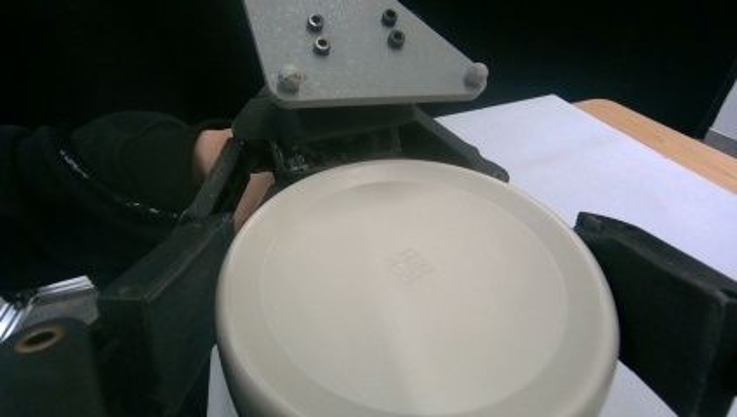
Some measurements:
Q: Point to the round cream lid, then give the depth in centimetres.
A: (418, 278), 7.4 centimeters
